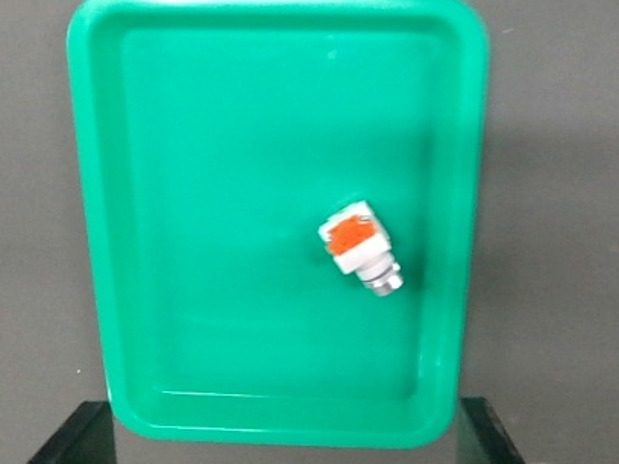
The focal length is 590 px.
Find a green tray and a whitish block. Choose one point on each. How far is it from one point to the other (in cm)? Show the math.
Green tray: at (108, 225), depth ≈ 40.6 cm
Whitish block: at (357, 246), depth ≈ 39.9 cm
Gap across the image ≈ 17.2 cm
Depth gap = 40.6 - 39.9 = 0.7 cm
Total distance = √(gap across the image² + depth gap²) = √(17.2² + 0.7²) = 17.2 cm
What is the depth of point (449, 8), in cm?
35.6
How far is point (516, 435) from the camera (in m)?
0.478
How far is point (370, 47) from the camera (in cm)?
38.6
